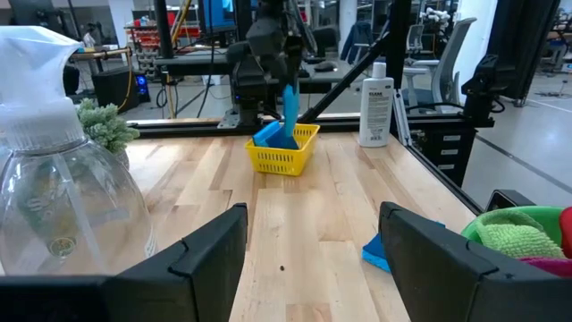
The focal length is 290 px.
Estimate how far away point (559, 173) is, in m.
2.511
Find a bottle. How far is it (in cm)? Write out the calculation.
Position in the image: (376, 88)
Endpoints: (373, 145), (379, 62)
Span in pixels = sqrt((379 - 373)^2 + (145 - 62)^2) = 83 px
Physical span: about 18.2 cm
Depth = focal length * physical span / span in pixels = 290 * 18.2 / 83 = 63.6 cm
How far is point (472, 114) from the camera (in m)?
0.780
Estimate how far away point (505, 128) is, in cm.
360.9
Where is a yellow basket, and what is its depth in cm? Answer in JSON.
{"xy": [281, 161], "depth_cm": 53.8}
